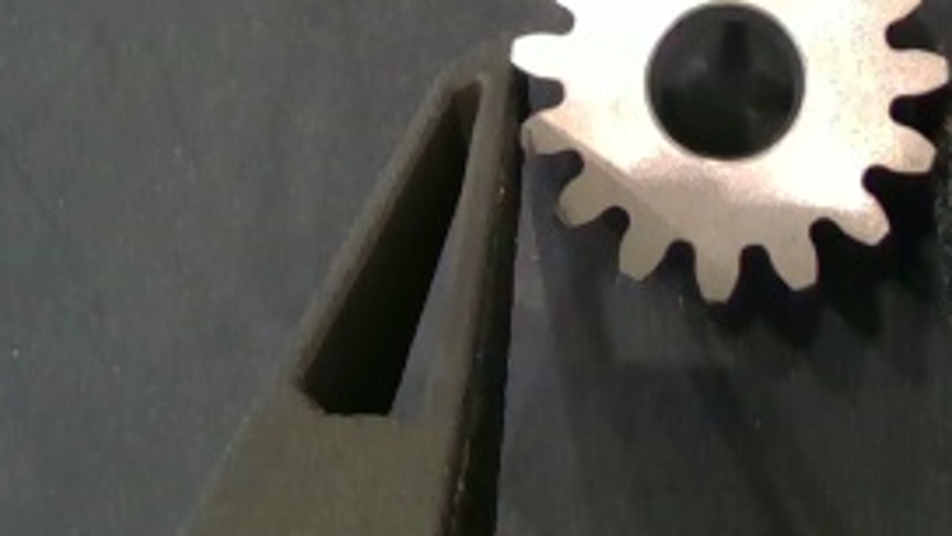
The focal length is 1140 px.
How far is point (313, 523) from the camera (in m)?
0.07
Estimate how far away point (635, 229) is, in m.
0.12
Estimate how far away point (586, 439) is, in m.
0.14
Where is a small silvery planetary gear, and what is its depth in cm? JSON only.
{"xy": [715, 82], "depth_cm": 12.9}
